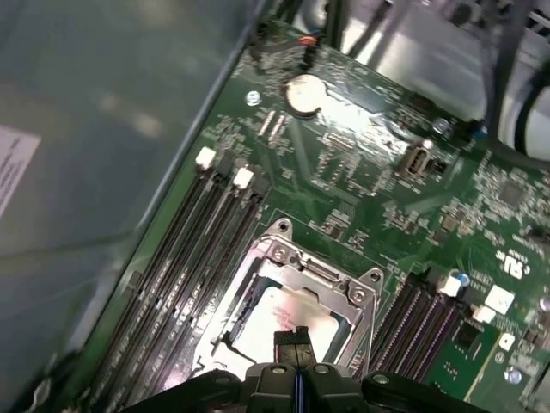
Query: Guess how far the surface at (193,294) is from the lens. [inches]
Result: 7.1
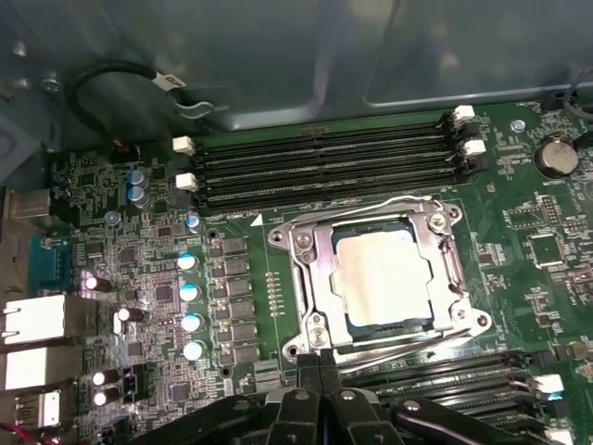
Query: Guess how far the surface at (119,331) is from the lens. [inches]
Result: 6.7
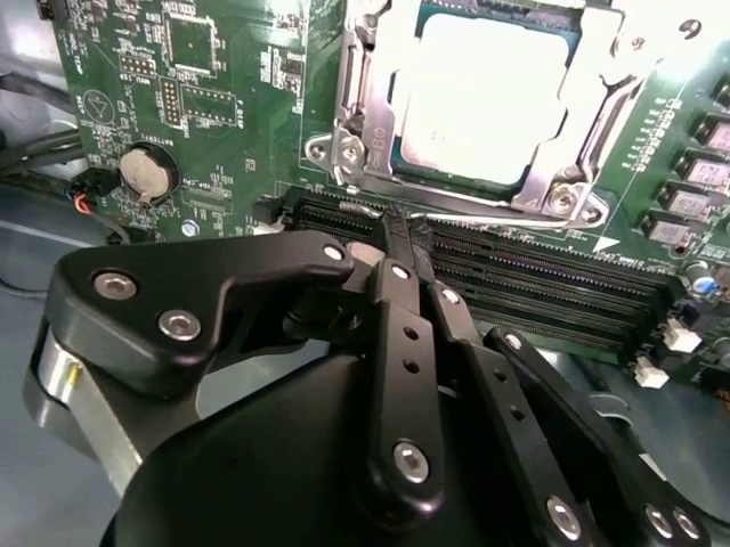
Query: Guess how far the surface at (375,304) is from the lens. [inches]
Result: 4.0
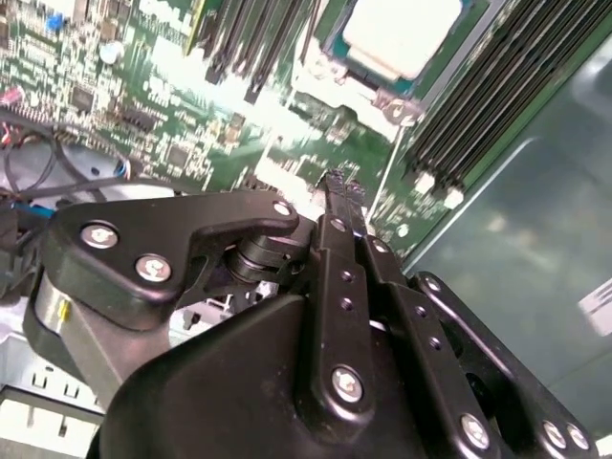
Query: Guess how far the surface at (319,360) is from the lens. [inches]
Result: 2.5
